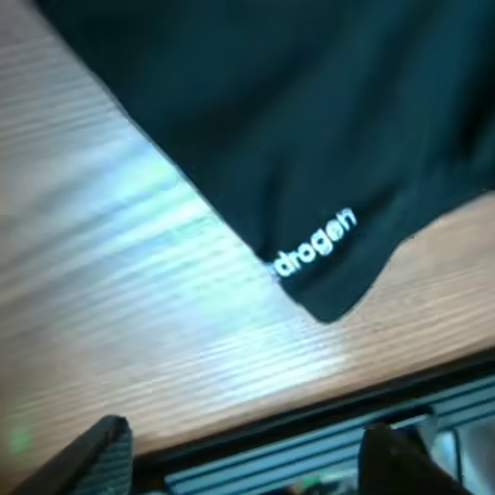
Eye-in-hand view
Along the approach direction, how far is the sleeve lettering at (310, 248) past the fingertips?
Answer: ~117 mm.
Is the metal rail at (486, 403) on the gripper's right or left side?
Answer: Right.
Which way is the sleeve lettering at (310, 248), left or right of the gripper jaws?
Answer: Right.
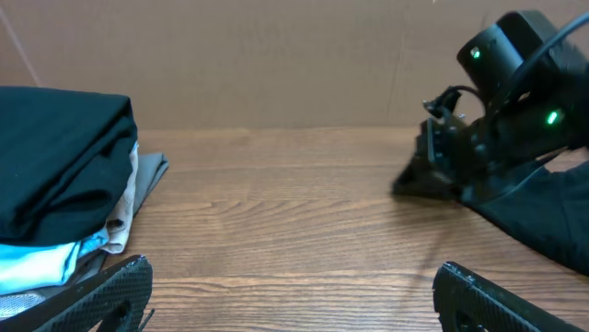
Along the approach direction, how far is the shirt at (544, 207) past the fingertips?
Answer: ~249 mm.
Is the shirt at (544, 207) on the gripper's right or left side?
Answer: Right.
